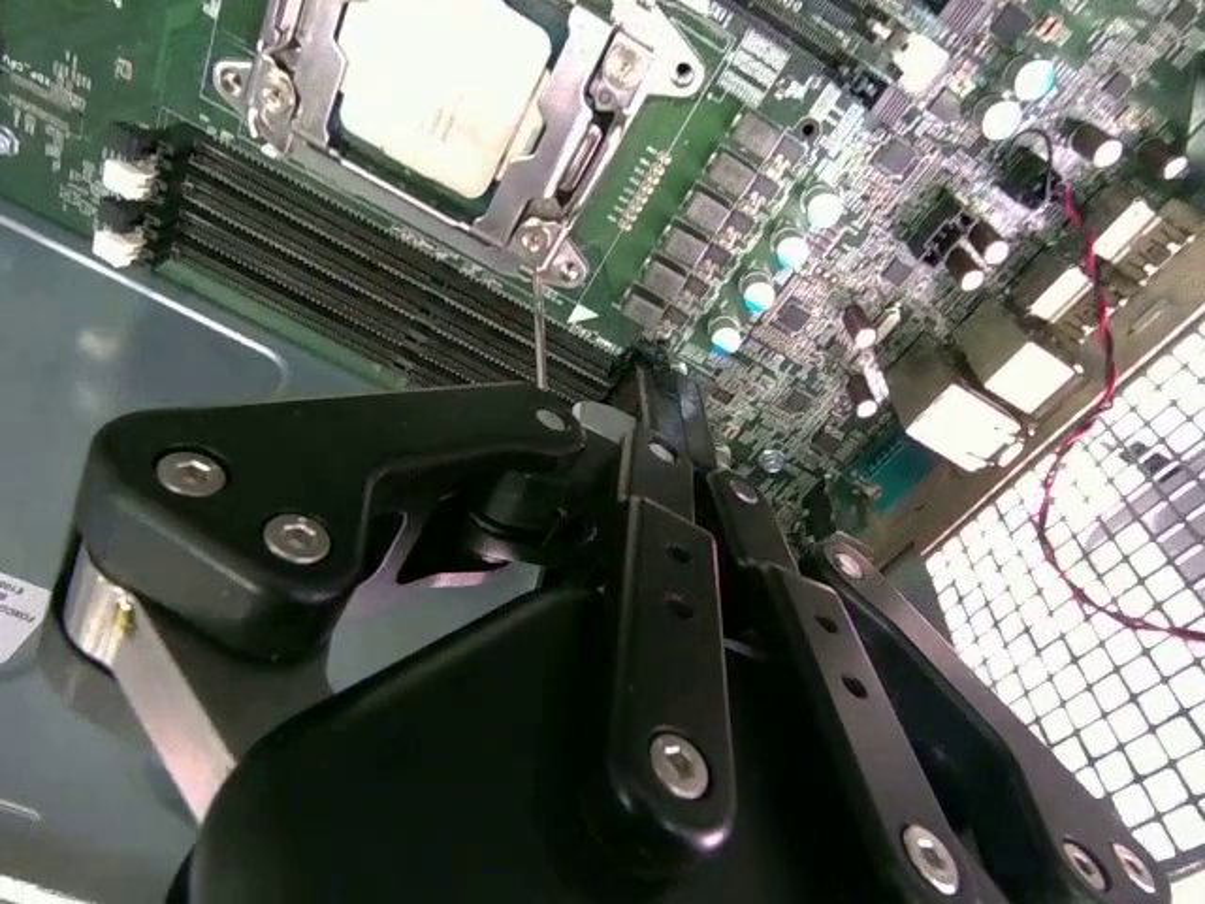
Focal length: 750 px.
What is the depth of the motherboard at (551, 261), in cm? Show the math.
True size ~ 26.3 cm
Opposite edges: (104, 261), (1164, 261)
Size in the image = 1164 - 104 = 1060 px
Distance = focal length * true size / size in the image = 750 * 26.3 / 1060 = 18.6 cm
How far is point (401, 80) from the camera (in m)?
0.17
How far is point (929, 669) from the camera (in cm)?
10.4
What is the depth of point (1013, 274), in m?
0.19
